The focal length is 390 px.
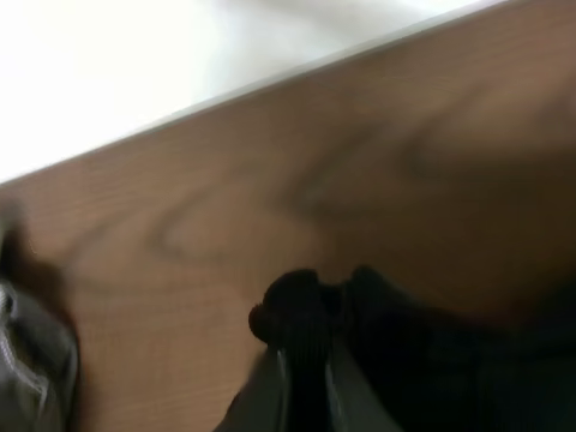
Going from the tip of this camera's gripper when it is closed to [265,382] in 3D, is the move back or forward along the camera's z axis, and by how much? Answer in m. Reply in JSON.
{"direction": "back", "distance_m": 0.026}

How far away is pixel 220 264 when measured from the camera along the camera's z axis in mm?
296

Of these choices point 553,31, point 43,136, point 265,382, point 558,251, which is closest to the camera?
point 265,382

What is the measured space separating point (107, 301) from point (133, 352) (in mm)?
46

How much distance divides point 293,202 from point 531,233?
0.544ft

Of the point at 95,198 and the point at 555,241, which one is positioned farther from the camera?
the point at 95,198

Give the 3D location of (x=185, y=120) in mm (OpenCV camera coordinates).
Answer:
(-87, -81, 336)

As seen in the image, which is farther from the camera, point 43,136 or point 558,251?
point 43,136

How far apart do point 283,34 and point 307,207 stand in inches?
4.98

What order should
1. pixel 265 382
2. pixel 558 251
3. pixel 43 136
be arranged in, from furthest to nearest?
pixel 43 136 > pixel 558 251 > pixel 265 382

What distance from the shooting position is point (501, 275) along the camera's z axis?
24.9 centimetres

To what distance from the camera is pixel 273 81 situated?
12.76 inches

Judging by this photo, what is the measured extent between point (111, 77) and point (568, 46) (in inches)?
13.25

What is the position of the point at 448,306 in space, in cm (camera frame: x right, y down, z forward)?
(10.6, 6.0, 25.1)

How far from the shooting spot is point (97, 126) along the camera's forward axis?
32.4 cm

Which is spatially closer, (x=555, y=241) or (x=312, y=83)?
(x=555, y=241)

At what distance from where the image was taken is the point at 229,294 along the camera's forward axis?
0.288 meters

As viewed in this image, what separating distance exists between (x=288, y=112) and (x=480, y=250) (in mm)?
178

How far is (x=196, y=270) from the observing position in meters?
0.299

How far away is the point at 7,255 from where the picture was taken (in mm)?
341

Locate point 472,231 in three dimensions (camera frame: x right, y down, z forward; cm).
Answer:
(12.6, 1.0, 26.0)

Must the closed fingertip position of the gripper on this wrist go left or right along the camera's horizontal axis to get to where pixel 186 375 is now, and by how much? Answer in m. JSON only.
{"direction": "left", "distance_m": 0.076}

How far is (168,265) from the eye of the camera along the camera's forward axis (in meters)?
0.305

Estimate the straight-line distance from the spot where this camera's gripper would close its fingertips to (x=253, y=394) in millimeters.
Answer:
31

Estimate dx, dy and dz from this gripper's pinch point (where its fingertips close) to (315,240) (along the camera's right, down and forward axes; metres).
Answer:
(0.016, -0.016, 0.188)

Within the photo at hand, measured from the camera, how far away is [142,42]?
10.47 inches
